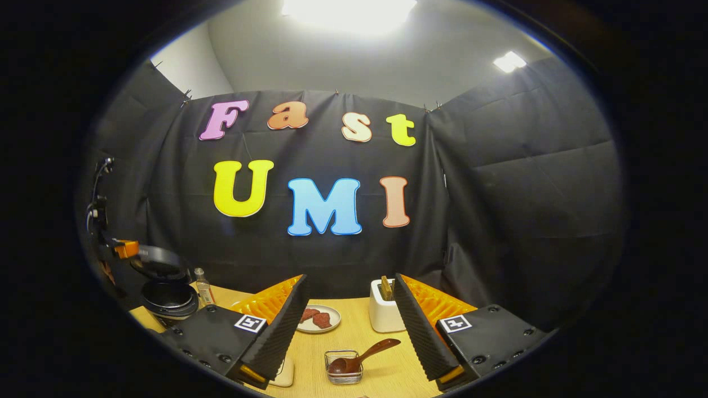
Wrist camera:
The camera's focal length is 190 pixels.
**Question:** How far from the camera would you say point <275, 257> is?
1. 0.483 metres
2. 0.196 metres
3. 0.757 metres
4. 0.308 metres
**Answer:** 3

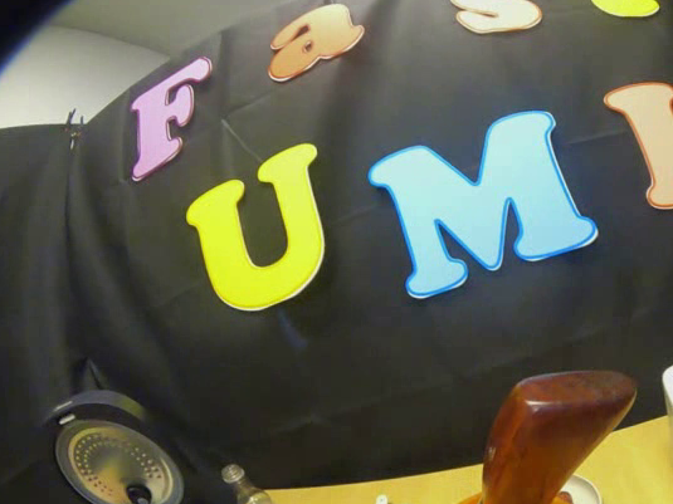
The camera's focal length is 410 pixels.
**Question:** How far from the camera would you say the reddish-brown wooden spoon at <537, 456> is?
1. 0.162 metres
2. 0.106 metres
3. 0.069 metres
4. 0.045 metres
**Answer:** 3

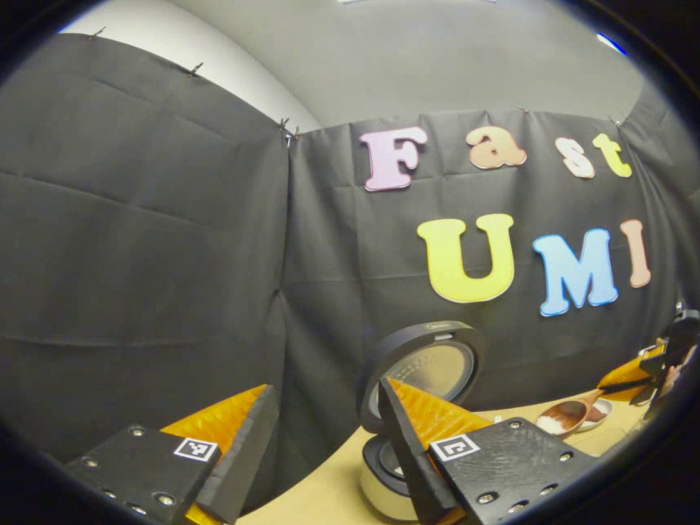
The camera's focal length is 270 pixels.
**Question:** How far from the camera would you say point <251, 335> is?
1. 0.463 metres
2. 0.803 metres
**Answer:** 2

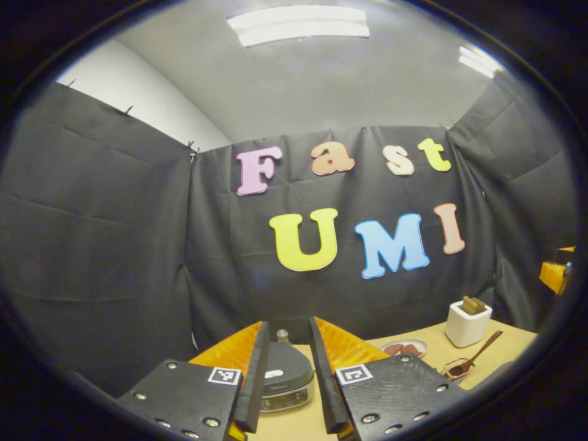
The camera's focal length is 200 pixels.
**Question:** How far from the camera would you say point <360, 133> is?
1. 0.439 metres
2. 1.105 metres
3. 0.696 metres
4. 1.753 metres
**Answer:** 2

